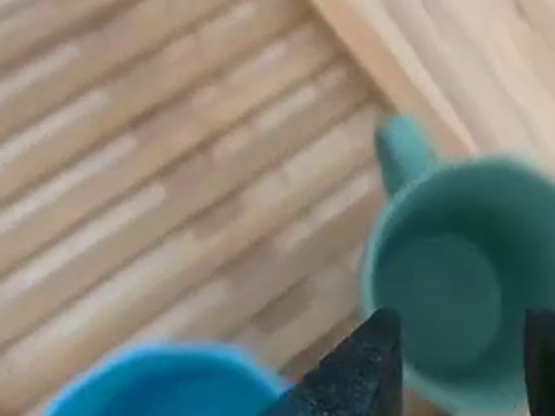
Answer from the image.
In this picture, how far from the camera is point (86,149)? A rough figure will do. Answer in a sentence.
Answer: The camera sees point (86,149) at a depth of 33 cm.
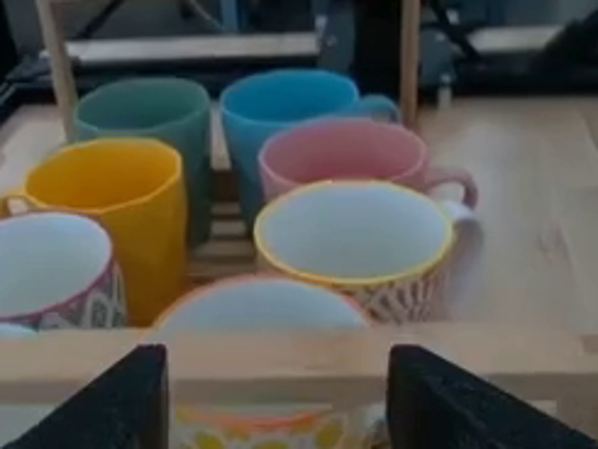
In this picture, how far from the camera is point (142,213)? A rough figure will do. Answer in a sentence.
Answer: The camera sees point (142,213) at a depth of 40 cm.
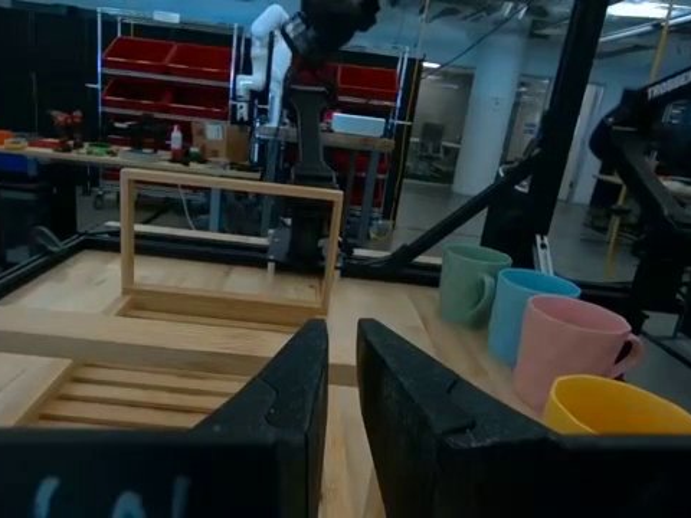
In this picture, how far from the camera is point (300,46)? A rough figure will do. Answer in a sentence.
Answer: The camera sees point (300,46) at a depth of 54 cm.
